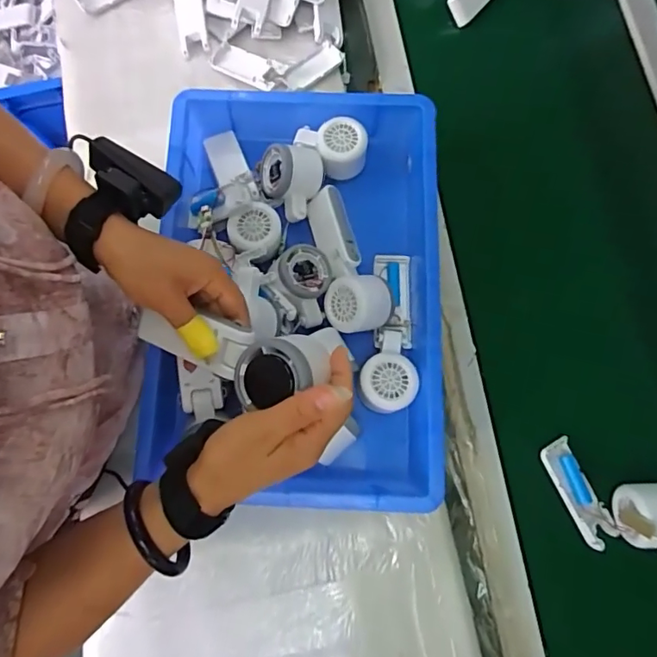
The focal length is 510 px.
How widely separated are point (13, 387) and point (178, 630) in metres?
0.342

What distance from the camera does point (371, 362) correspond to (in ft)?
1.693

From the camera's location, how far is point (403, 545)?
53.2cm

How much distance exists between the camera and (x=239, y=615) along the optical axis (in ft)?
1.664

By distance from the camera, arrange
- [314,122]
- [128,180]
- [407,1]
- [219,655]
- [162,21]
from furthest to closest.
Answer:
[407,1] > [162,21] > [314,122] > [219,655] > [128,180]

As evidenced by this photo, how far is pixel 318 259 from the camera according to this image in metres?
0.534

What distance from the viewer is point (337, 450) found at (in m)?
0.509

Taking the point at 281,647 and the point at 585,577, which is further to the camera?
the point at 585,577

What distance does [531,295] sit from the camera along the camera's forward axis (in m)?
0.822

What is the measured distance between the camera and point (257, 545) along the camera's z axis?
1.745 feet

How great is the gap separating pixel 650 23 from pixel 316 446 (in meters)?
0.771

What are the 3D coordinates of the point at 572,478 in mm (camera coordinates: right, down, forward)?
(248, 153, 553)

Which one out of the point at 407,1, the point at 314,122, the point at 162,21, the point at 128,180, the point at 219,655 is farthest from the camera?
the point at 407,1

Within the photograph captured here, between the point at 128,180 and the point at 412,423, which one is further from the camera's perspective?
the point at 412,423

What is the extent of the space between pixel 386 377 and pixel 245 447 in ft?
0.715

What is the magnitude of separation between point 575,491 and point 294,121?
1.628 ft

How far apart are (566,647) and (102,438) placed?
0.574 m

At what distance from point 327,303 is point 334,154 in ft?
0.548

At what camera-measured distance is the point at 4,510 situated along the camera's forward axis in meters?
0.256

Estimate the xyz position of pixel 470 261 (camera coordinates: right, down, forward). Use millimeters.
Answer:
(225, -111, 834)

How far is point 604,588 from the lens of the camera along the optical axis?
26.31 inches

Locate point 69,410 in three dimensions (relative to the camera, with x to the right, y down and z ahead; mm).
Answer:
(-165, 51, 313)
